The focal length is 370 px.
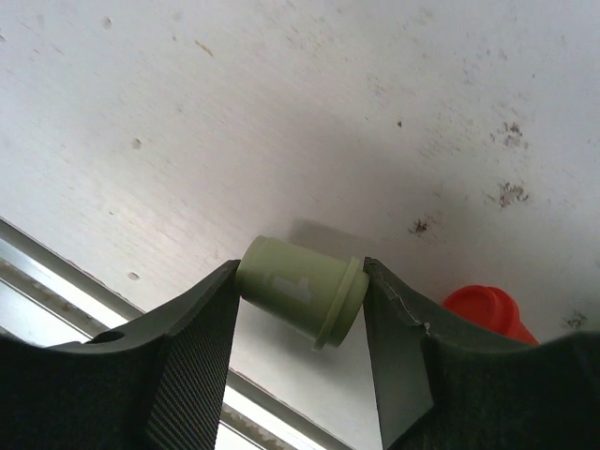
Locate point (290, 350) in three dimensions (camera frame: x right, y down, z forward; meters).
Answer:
(-0.006, 0.057, 0.170)

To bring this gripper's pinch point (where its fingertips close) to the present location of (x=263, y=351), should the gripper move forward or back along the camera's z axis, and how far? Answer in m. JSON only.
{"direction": "forward", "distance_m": 0.022}

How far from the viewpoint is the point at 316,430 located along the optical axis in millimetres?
174

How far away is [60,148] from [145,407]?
149 millimetres

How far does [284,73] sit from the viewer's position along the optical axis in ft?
0.518

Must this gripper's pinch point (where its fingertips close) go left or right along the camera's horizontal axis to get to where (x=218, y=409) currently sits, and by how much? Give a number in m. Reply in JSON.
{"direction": "left", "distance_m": 0.020}

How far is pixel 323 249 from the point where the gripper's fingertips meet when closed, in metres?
0.023

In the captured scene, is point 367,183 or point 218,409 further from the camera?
point 367,183

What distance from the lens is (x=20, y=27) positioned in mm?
163

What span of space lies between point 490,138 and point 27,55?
20.7 cm

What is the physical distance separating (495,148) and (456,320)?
0.331ft

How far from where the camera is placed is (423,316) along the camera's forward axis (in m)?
0.088

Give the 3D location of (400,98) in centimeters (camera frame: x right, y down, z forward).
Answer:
(4.2, -5.5, 15.6)

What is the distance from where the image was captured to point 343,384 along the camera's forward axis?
170 mm

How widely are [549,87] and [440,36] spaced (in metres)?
0.051

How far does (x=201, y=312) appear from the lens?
0.095m

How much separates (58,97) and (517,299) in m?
0.224

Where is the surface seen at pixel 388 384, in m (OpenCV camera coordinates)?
(0.024, 0.044, 0.103)

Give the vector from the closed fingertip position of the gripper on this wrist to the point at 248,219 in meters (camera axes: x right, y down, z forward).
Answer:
(-0.018, -0.021, 0.016)

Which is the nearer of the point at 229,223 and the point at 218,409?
the point at 218,409

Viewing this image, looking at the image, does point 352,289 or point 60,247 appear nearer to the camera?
point 352,289

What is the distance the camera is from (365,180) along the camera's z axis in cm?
16.0

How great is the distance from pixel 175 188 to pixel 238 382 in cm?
9.5

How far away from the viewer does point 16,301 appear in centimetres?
17.4

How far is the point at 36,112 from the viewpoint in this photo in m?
0.166
